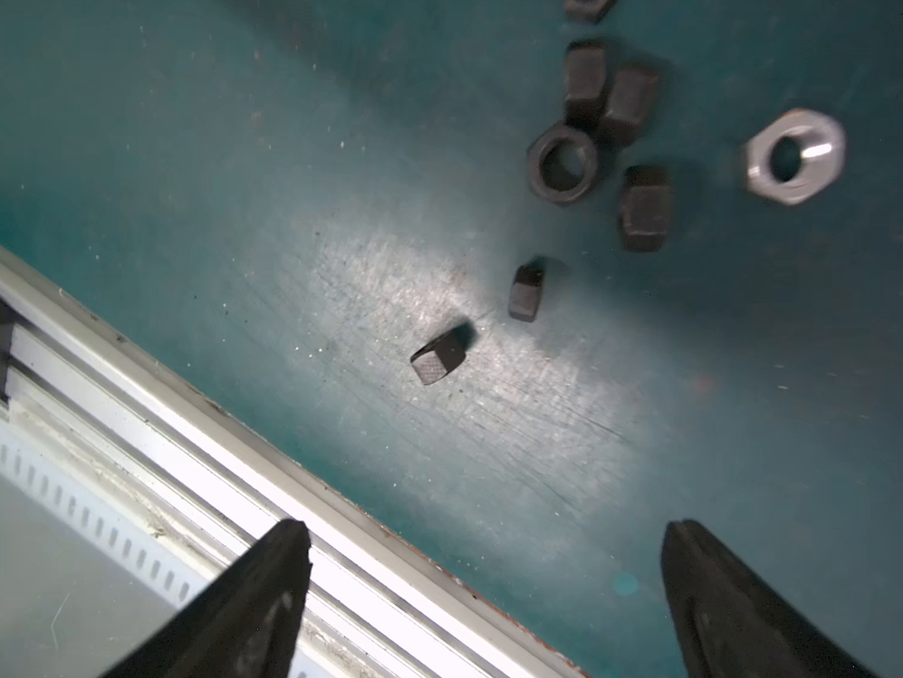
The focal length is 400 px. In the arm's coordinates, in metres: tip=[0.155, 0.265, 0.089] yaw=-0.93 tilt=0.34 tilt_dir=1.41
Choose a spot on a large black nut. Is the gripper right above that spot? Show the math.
Large black nut: pixel (564, 149)
Going straight down, the gripper lands at: (525, 400)
Offset right in the image ≈ 0.011 m
Offset up in the image ≈ 0.094 m
Image right, in the arm's axes = (cos(yaw), sin(yaw)) = (cos(-0.93), sin(-0.93)) = (0.598, -0.802)
Image up, in the arm's axes = (-sin(yaw), cos(yaw)) = (0.802, 0.598)
Move = offset right · image right + offset up · image up = 0.011 · (0.598, -0.802) + 0.094 · (0.802, 0.598) = (0.082, 0.047) m
Target = tip + move = (0.155, 0.265) + (0.082, 0.047) = (0.237, 0.312) m
Length of the move = √(0.082² + 0.047²) = 0.095 m
Lined up (within 0.02 m)? 0.095 ≥ 0.02, so no
